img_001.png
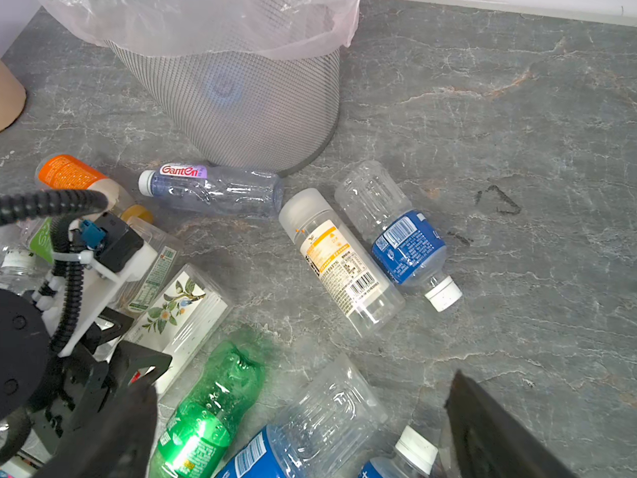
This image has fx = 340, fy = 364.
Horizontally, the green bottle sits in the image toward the left.
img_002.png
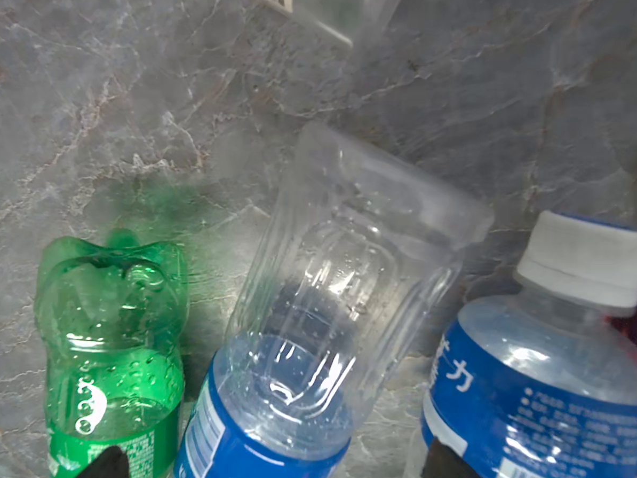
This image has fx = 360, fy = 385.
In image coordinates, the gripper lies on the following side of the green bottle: right.
